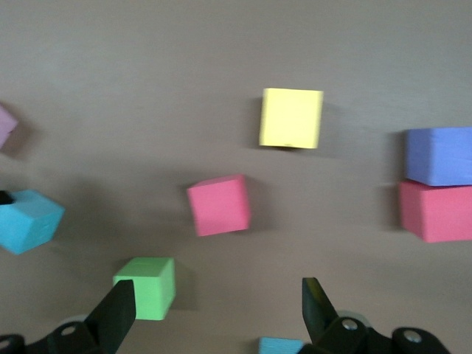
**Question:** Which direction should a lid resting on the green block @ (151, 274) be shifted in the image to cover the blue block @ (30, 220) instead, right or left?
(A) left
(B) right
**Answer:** A

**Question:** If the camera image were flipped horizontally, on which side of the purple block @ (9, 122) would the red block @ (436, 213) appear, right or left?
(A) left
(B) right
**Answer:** A

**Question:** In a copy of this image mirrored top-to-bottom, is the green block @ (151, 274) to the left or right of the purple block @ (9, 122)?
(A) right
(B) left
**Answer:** A

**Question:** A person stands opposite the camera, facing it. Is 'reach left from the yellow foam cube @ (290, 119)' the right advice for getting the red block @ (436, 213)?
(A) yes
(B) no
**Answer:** A

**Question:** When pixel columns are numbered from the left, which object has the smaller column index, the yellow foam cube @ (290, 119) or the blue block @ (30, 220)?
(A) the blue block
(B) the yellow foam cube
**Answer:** A

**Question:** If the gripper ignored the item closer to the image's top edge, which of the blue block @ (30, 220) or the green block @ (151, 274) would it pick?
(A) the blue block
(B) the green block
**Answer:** B

